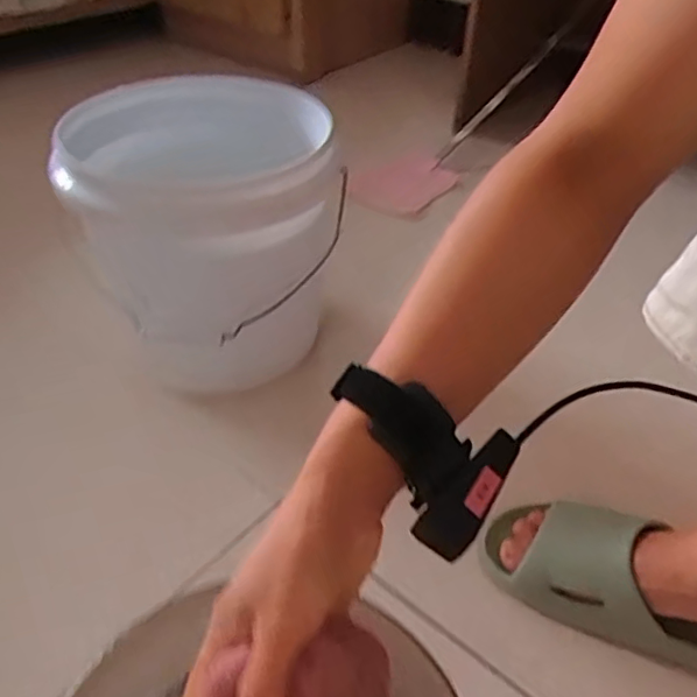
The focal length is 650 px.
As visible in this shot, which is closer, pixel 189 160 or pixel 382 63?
pixel 189 160

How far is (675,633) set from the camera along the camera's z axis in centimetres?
48.1

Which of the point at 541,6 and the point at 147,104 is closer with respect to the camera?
the point at 147,104

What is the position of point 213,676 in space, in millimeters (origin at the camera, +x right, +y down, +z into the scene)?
(-63, 154, 306)

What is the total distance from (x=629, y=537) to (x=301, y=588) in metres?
0.314

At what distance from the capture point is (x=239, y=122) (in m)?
0.742

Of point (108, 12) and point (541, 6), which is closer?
point (541, 6)

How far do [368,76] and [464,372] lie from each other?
3.995ft

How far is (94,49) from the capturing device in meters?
1.503

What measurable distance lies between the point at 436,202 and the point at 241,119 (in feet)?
1.307

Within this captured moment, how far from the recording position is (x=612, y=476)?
25.89 inches

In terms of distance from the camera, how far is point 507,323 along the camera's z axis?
1.141ft

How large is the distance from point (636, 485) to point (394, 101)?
41.00 inches

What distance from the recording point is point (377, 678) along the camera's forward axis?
1.059ft

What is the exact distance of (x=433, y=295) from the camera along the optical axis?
33.1 centimetres

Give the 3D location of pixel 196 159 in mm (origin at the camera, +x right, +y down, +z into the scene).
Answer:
(-175, -218, 749)

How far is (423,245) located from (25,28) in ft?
3.183

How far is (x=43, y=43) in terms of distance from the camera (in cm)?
140.7

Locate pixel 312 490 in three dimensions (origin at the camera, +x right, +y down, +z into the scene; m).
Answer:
(-0.017, 0.067, 0.310)

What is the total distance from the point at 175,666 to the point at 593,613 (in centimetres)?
30.5

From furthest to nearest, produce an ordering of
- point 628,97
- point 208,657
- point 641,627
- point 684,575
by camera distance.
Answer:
point 641,627 → point 684,575 → point 208,657 → point 628,97

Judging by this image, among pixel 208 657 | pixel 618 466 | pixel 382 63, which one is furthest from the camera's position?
pixel 382 63

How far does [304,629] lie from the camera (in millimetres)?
300
